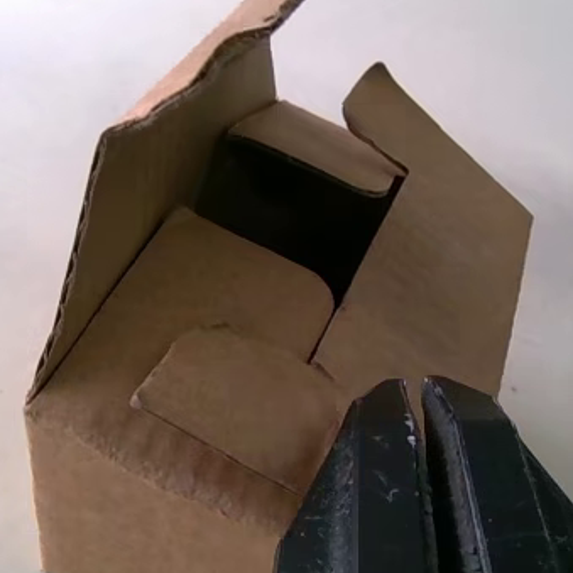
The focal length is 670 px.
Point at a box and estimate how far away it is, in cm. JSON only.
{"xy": [274, 259], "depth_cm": 12.1}
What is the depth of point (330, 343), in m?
0.11
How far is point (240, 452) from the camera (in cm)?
9.5
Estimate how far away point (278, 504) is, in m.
0.09
